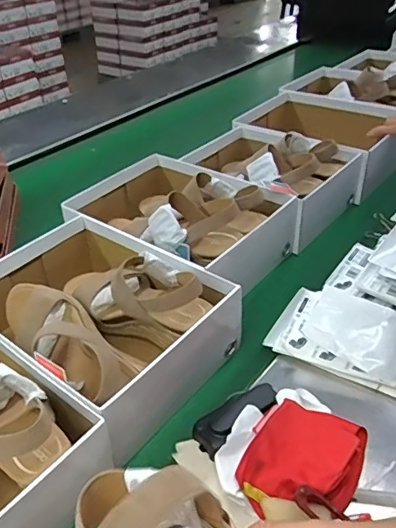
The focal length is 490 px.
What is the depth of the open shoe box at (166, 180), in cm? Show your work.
Endpoints: (103, 179), (289, 254)
Real size ≈ 32.7 cm
Size in pixels = √((289 − 103)² + (254 − 179)²) = 201 px
Distance = focal length × real size ÷ size in pixels = 490 × 32.7 ÷ 201 = 79.7 cm
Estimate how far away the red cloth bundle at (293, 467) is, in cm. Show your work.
Endpoints: (240, 459), (364, 459)
Real size ≈ 12.3 cm
Size in pixels = 364 − 240 = 124 px
Distance = focal length × real size ÷ size in pixels = 490 × 12.3 ÷ 124 = 48.6 cm
